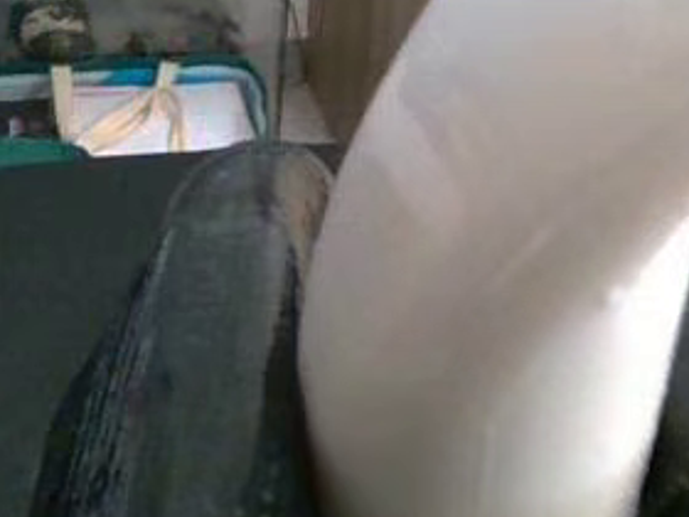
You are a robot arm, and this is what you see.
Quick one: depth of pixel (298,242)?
around 6.9 centimeters
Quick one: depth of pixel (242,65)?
around 115.3 centimeters
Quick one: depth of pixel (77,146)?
around 98.5 centimeters
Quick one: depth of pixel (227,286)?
around 6.4 centimeters
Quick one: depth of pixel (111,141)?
around 103.7 centimeters
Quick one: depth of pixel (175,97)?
around 110.6 centimeters
